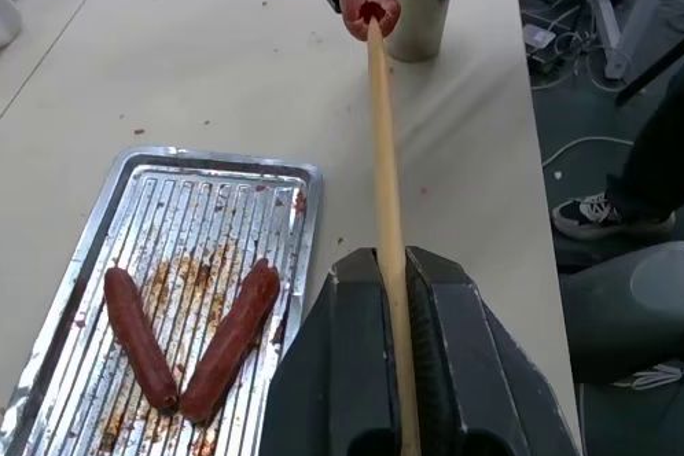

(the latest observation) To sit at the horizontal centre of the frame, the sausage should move right.
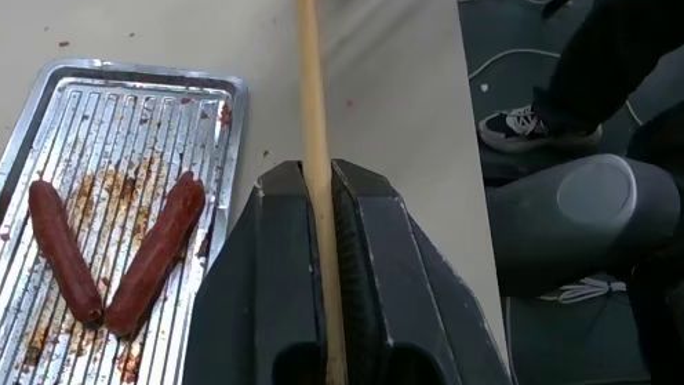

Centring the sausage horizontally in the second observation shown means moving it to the right.
